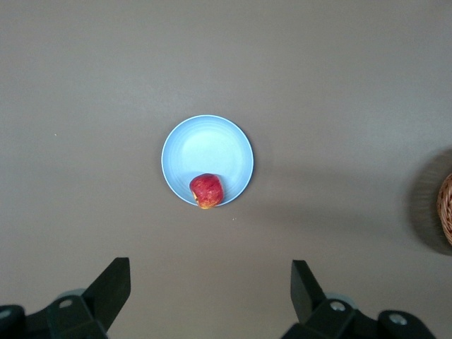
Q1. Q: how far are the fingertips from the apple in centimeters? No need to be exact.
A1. 39 cm

